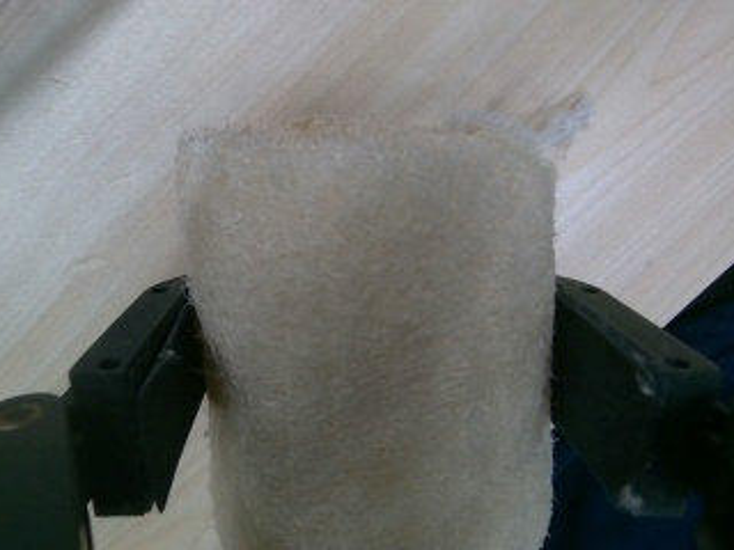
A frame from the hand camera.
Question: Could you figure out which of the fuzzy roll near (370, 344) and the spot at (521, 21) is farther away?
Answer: the spot at (521, 21)

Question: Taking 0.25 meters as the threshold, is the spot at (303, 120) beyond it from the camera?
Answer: no

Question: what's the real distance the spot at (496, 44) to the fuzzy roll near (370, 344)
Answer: 0.100 meters

